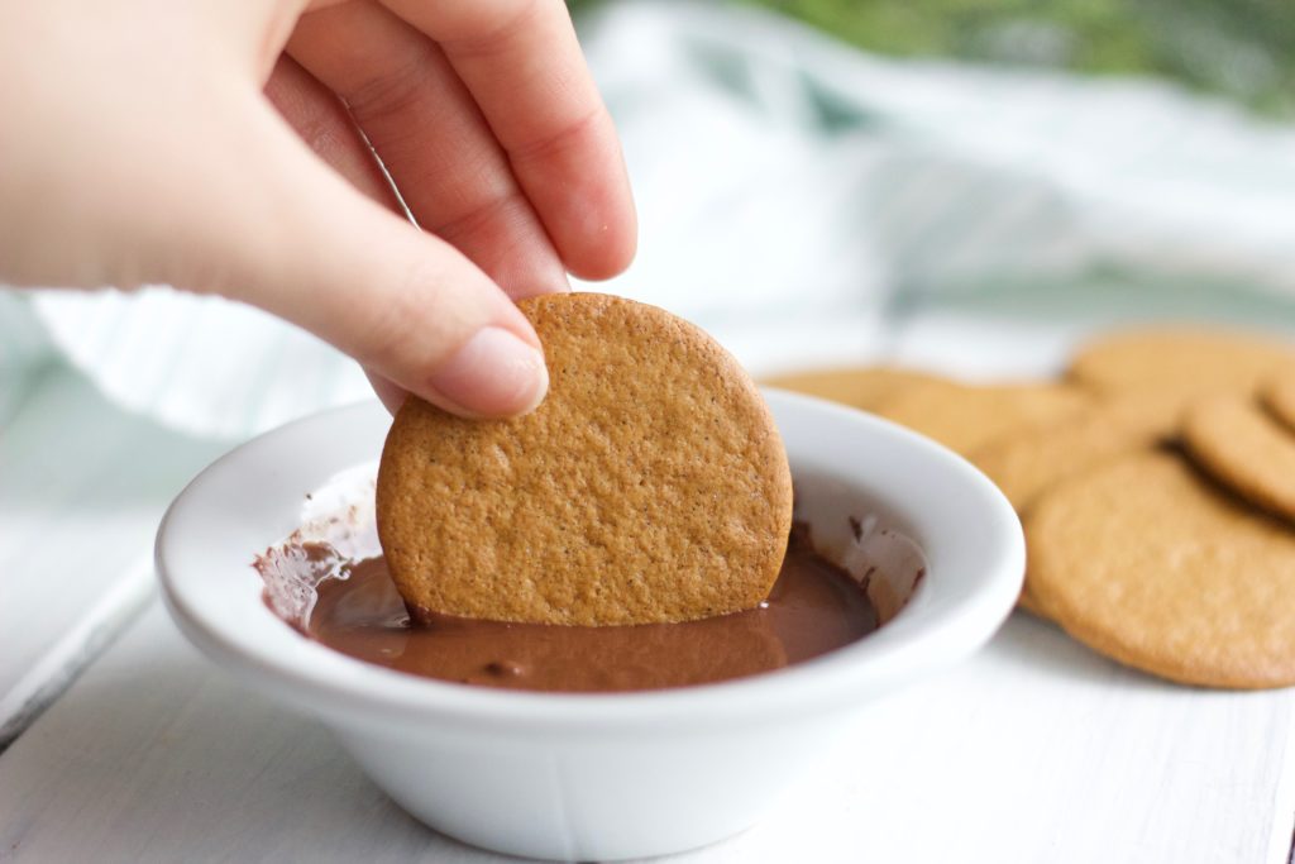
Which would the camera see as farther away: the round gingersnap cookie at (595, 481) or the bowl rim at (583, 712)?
round gingersnap cookie
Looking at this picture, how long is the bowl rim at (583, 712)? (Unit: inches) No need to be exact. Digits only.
4
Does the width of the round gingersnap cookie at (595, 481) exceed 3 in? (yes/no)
no
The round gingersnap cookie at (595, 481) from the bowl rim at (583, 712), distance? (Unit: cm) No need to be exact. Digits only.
6
